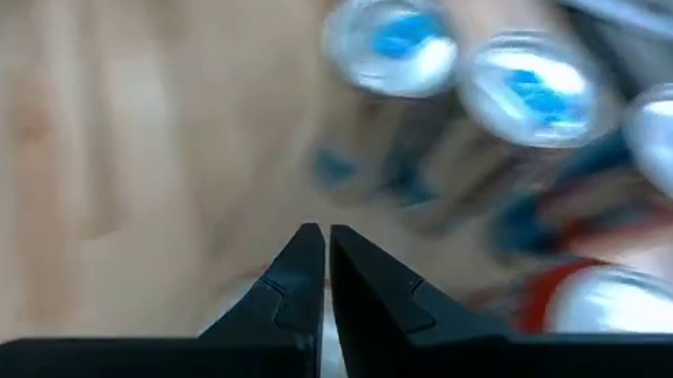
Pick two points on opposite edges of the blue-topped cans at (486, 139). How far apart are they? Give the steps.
Physical span ≈ 11.8 cm
Edge pixels: (404, 211), (581, 56)
Span in pixels = √((581 - 404)² + (211 - 56)²) = 235 px
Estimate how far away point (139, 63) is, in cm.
38.0
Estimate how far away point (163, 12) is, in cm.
40.0
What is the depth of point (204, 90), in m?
0.370
